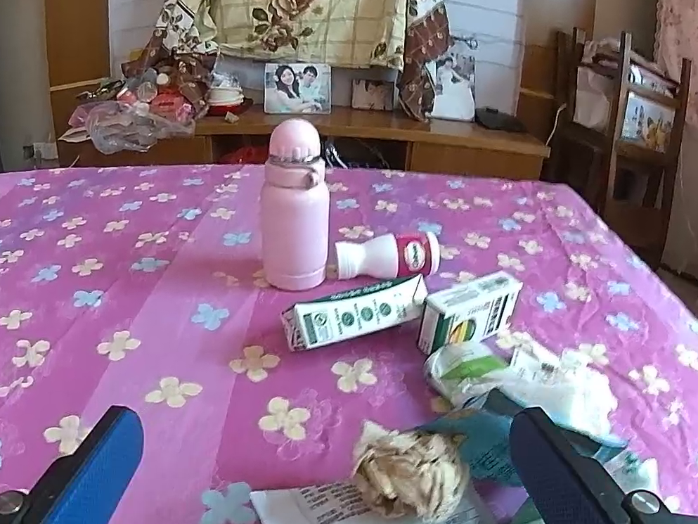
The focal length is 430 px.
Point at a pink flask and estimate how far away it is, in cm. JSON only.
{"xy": [294, 192], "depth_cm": 39.0}
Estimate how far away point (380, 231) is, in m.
0.575
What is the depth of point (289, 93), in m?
1.496
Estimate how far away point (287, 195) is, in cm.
39.1
